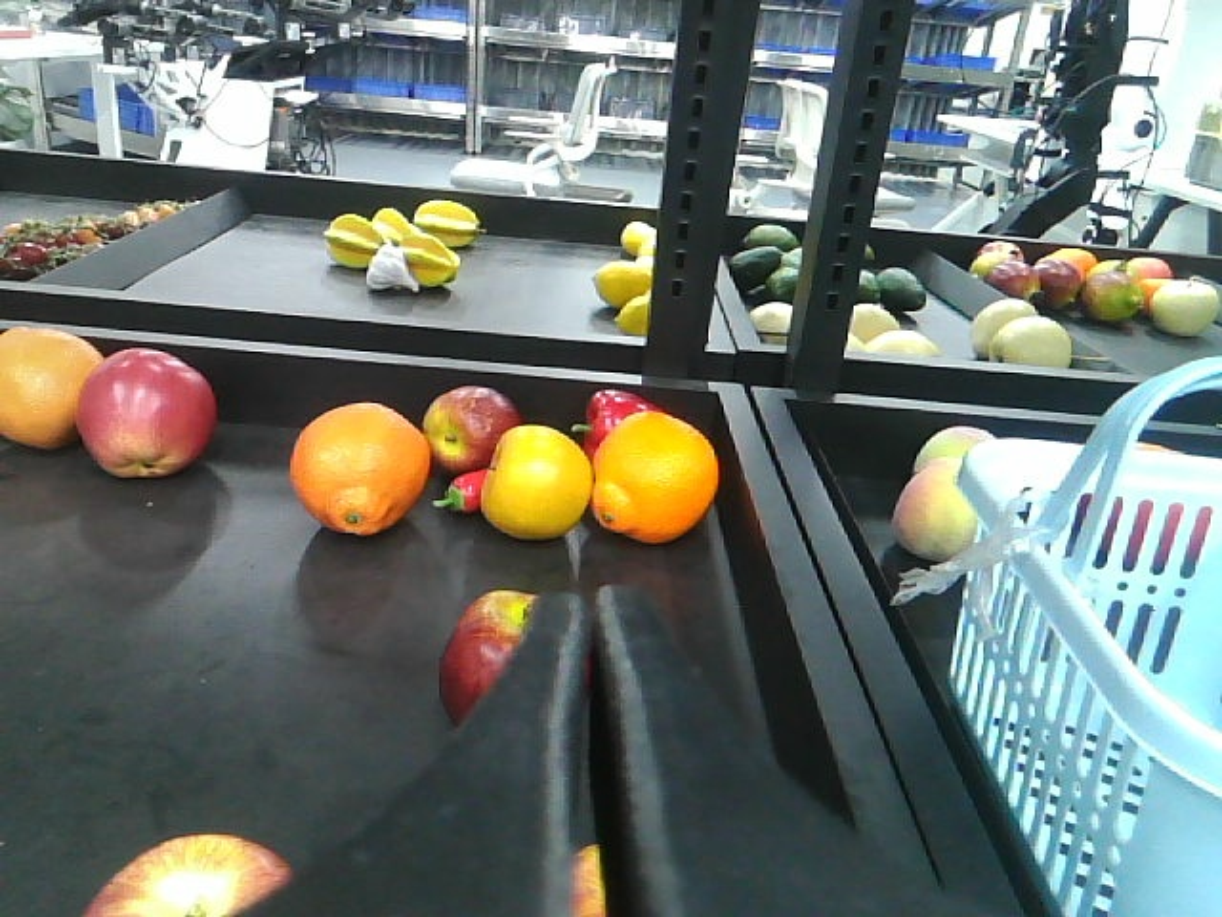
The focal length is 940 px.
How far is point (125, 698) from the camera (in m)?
0.503
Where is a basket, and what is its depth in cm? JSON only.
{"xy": [1100, 629], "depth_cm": 36.4}
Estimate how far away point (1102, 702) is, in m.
0.376
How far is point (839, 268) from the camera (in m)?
0.799
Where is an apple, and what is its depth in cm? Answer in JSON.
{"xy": [487, 648], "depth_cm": 45.1}
